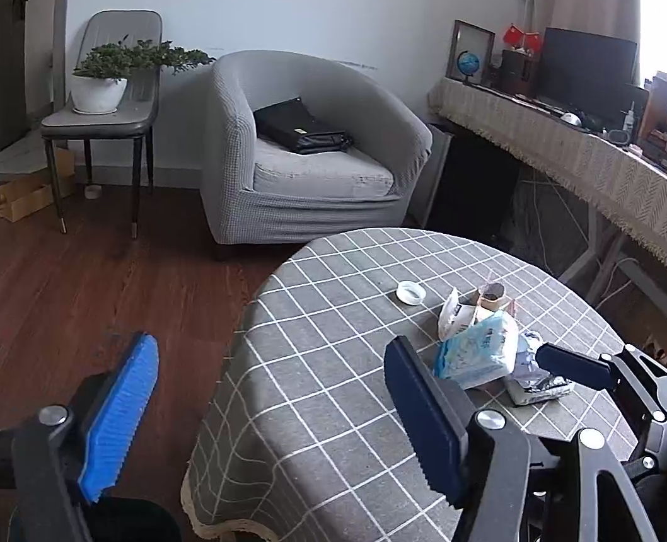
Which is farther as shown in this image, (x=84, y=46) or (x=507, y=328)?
(x=84, y=46)

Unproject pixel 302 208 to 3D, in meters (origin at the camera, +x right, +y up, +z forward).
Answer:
(-0.093, 0.191, 1.186)

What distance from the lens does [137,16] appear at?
1.166 metres

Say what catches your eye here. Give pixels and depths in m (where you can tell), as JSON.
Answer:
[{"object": "pale blue tissue pack", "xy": [476, 357], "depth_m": 0.286}, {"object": "grey checked cloth", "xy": [335, 419], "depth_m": 0.272}, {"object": "grey armchair", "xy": [324, 175], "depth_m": 1.160}, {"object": "long desk", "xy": [618, 173]}, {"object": "potted plant", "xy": [101, 79], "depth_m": 1.020}, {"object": "small white cap", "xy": [410, 292], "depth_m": 0.427}]

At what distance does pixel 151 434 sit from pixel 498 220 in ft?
5.866

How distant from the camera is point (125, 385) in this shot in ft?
0.273

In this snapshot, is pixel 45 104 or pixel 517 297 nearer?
pixel 517 297

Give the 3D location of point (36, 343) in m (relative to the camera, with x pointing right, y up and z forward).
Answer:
(-0.762, -0.213, 0.786)

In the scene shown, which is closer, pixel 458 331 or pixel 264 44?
pixel 458 331

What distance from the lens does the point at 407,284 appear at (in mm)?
428

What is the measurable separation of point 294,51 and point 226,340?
1.221m

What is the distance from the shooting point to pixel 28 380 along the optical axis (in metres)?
0.691

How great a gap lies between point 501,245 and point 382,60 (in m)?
1.056

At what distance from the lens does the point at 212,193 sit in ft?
3.850

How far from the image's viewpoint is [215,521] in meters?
0.300

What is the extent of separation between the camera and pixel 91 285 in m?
1.026

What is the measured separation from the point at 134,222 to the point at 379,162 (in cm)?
90.8

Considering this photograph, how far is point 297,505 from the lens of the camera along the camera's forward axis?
225mm
